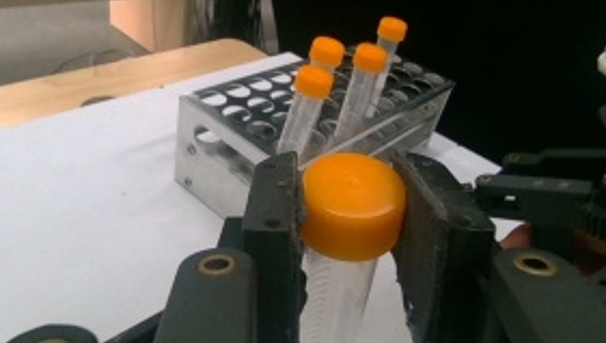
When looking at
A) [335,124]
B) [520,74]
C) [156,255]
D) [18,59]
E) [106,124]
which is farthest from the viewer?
[18,59]

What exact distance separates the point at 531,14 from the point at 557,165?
82.1 cm

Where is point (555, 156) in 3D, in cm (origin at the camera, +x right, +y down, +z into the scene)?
(11.9, -0.7, 22.1)

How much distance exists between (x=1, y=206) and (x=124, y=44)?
197.7 centimetres

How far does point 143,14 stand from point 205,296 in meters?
2.121

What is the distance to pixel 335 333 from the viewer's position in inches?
4.45

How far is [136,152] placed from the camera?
383mm

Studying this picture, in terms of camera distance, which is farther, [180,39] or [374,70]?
[180,39]

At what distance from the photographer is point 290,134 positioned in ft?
0.944

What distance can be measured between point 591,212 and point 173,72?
0.462m

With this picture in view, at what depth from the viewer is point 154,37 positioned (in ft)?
6.447

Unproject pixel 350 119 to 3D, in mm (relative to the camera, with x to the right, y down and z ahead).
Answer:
(34, -37, 338)

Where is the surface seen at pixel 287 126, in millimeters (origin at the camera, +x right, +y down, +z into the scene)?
(-9, -27, 286)

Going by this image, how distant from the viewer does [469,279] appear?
7.7 cm

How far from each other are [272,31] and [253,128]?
4.552 feet

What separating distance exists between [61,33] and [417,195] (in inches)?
91.64

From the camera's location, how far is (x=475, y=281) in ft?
0.253

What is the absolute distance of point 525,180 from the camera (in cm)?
21.8

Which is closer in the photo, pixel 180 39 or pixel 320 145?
pixel 320 145

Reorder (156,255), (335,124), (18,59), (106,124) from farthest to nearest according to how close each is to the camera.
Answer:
(18,59), (106,124), (335,124), (156,255)

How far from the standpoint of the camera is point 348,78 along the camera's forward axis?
0.401 meters

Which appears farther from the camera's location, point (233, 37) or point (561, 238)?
point (233, 37)

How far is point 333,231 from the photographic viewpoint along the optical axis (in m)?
0.090
